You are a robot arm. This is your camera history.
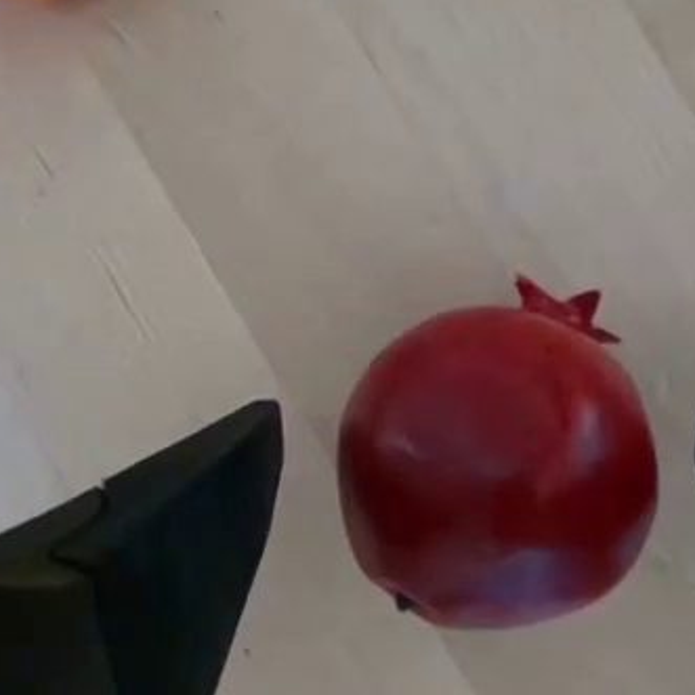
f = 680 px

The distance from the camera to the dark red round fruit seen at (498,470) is 9 cm.
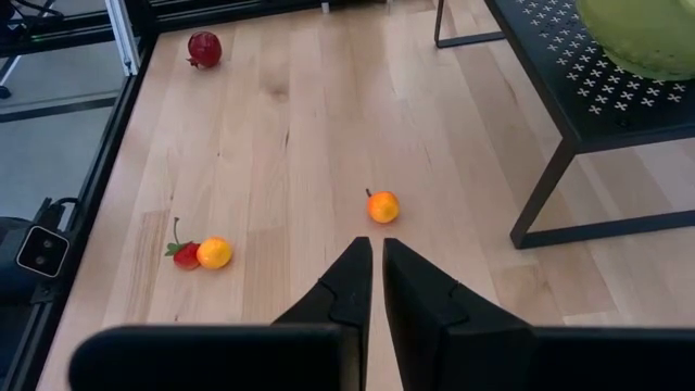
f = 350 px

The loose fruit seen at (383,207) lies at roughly 35 cm from the camera.
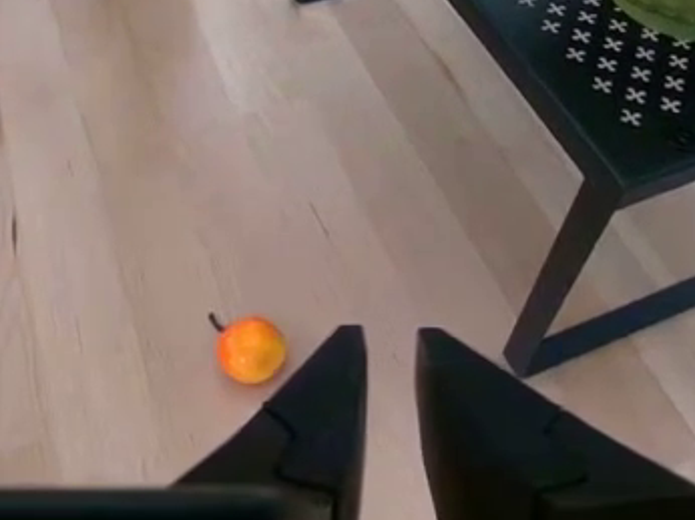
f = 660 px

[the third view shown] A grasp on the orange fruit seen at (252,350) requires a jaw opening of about 3 cm.
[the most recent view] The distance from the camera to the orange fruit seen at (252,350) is 30 cm.
